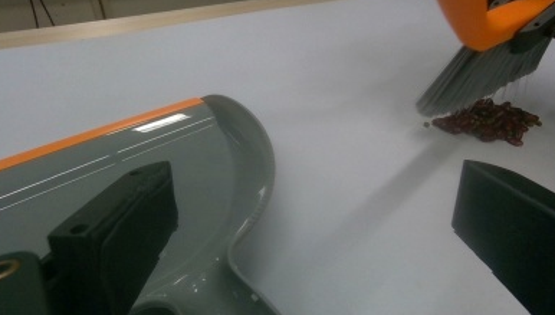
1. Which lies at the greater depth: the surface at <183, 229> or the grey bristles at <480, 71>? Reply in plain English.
The grey bristles at <480, 71> is more distant.
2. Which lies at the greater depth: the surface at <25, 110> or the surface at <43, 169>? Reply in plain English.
The surface at <25, 110> is more distant.
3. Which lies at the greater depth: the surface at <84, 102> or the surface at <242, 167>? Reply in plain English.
The surface at <84, 102> is more distant.
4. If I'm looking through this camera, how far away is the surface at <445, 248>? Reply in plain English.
Somewhere near 17.9 cm.
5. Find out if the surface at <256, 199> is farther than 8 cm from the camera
Yep.
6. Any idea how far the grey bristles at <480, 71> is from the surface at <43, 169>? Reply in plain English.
Roughly 30.0 cm in a straight line.
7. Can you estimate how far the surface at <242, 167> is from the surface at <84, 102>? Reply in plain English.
Straight line: 14.2 cm.
